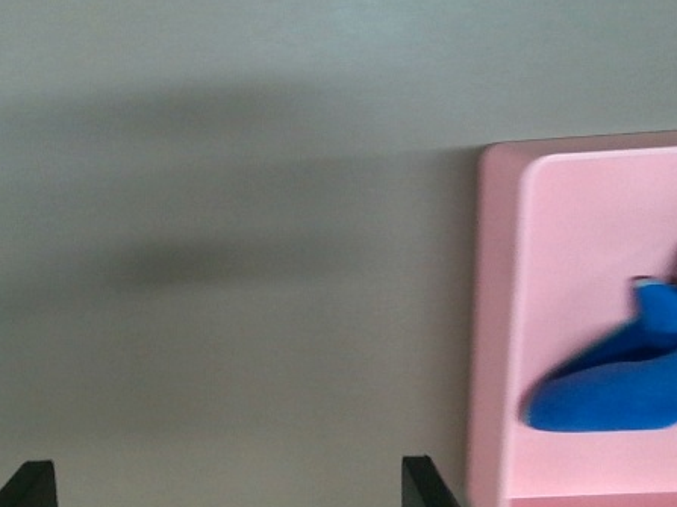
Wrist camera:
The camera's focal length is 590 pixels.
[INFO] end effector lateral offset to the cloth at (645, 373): right: 10 in
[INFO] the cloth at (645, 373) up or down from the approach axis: down
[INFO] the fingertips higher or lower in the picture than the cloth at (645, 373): lower
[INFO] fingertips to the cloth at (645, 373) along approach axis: 8 in
